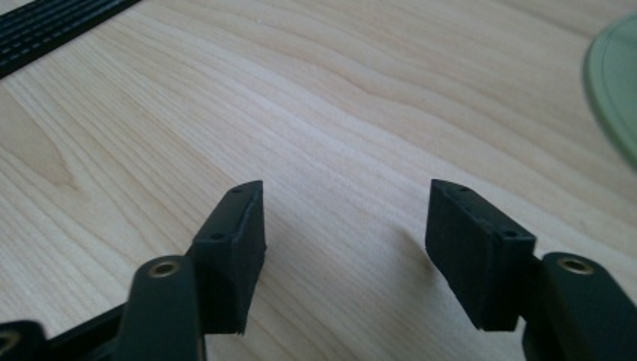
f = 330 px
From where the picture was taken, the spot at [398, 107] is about 142 millimeters away.
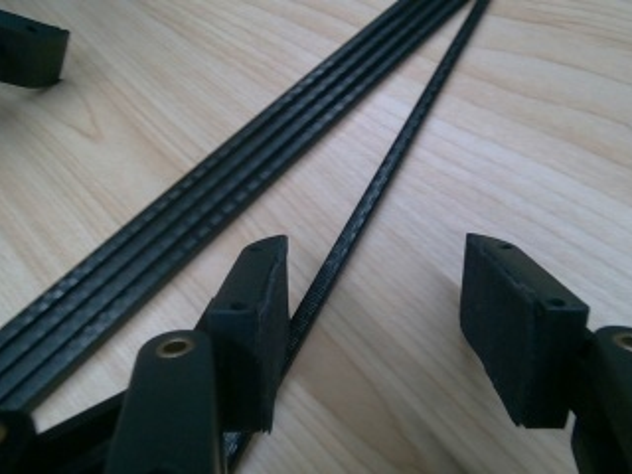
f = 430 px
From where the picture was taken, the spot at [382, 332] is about 109 millimeters away.
